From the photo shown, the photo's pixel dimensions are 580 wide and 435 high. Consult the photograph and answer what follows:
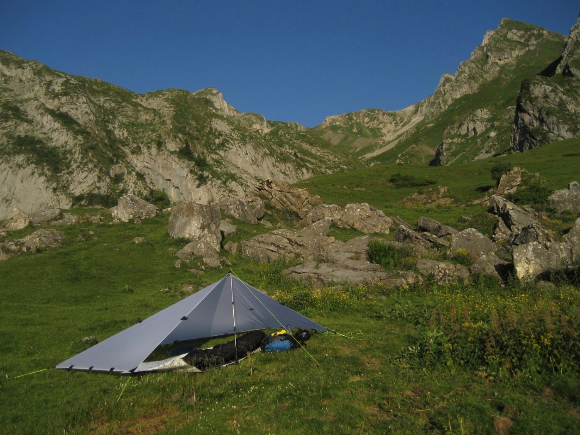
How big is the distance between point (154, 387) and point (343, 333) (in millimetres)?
6418

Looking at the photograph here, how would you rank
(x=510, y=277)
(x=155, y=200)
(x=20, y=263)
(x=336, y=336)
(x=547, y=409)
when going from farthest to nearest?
1. (x=155, y=200)
2. (x=20, y=263)
3. (x=510, y=277)
4. (x=336, y=336)
5. (x=547, y=409)

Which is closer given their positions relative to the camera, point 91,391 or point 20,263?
point 91,391

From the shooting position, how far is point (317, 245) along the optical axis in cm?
2617

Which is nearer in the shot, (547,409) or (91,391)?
(547,409)

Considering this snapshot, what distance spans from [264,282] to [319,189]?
44.2 metres

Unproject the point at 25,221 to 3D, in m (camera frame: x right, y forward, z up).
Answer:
(-25.80, 36.16, -0.40)

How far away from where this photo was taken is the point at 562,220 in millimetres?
29221

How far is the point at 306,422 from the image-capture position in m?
7.14

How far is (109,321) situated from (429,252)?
18.6 metres

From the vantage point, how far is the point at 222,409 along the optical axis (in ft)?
26.2

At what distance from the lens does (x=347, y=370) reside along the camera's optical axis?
9696mm

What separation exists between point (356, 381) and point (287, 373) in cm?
188

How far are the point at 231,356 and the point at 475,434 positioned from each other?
6728mm

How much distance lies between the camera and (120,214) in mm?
36761

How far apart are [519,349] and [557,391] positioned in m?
1.28

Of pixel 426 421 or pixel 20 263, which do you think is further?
pixel 20 263

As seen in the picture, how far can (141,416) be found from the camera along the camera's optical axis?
785 cm

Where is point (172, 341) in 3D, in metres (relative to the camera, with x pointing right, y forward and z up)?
(-3.80, 12.07, -4.01)

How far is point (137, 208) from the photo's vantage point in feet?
123

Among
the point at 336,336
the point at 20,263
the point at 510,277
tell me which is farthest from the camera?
the point at 20,263

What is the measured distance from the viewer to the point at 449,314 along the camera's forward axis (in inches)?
508

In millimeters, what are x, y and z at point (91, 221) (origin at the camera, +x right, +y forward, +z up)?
(-19418, 36342, -438)
